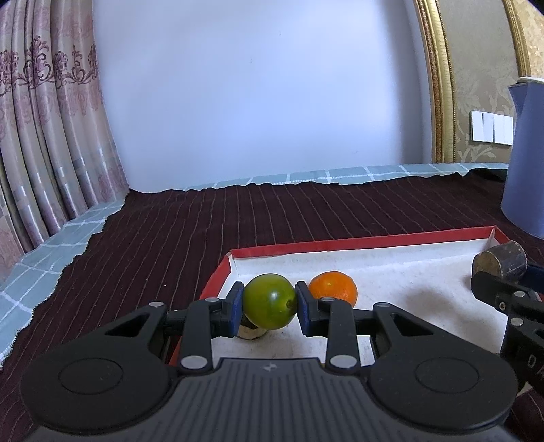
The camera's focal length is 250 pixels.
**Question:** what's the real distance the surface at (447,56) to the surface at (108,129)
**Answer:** 51 in

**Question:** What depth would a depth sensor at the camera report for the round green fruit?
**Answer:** 5 in

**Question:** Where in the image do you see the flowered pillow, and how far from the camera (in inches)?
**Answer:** I can't tell, because I don't see any flowered pillow.

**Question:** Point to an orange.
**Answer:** (335,287)

